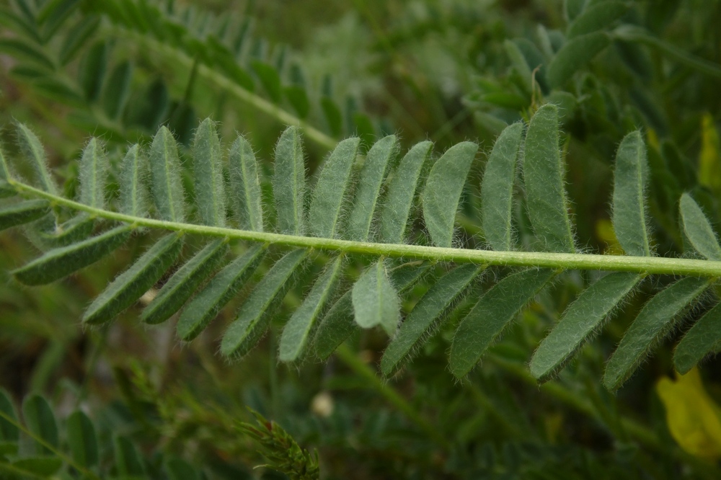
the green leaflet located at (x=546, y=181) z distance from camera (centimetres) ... 12.7
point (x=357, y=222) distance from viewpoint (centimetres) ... 12.6
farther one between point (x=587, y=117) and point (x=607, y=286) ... point (x=587, y=117)
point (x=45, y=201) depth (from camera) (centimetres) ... 12.6
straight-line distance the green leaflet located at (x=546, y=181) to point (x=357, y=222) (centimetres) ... 2.6
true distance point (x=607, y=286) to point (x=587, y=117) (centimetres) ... 3.7
